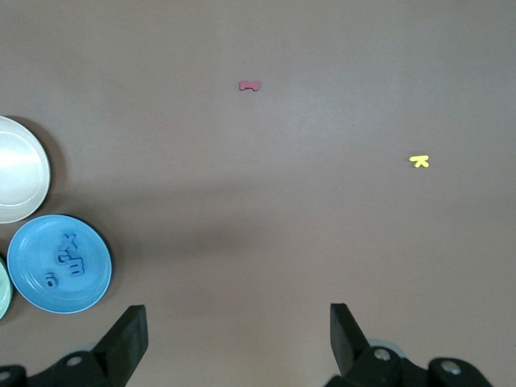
### What's the blue plate at 58,257's width?
19.5 cm

### Estimate depth: the blue plate at 58,257.
59.9 cm

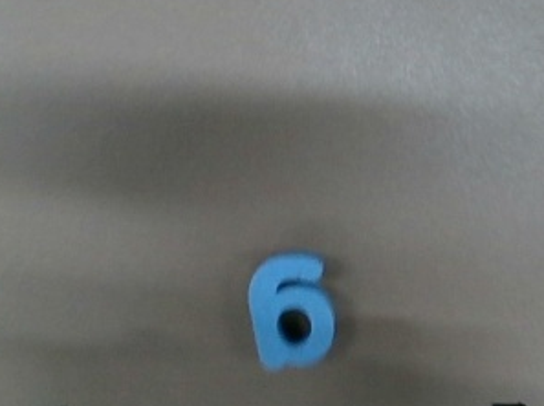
### What's the small blue letter at 292,306's width?
2.3 cm

### Estimate depth: the small blue letter at 292,306.
20.8 cm

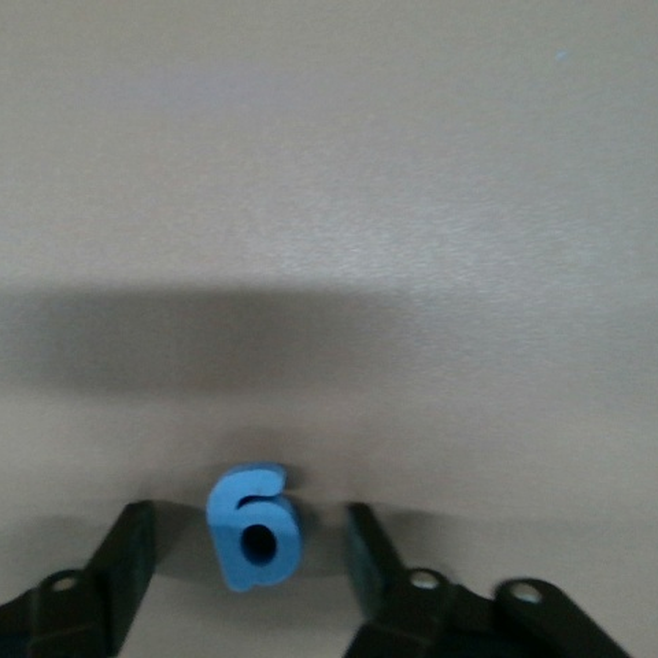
### Estimate depth: the small blue letter.
14.1 cm

